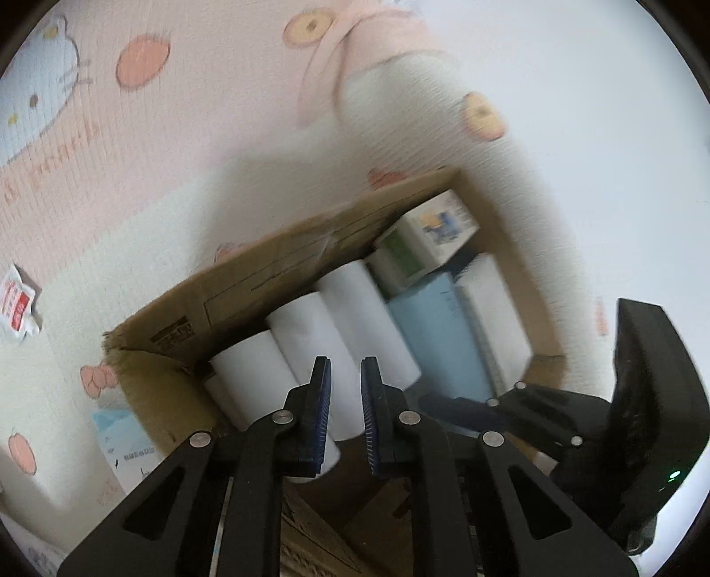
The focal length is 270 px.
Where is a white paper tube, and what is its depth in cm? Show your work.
Position in the image: (351, 295)
Edge pixels: (344, 342), (391, 318)
Size in pixels = √((391 - 344)² + (342 - 318)²) = 53 px
True size ≈ 4.0 cm
Distance from the camera = focal length × true size / size in pixels = 270 × 4.0 / 53 = 20.4 cm
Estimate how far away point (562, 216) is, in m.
0.21
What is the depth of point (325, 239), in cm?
16.0
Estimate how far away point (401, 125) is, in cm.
26.1
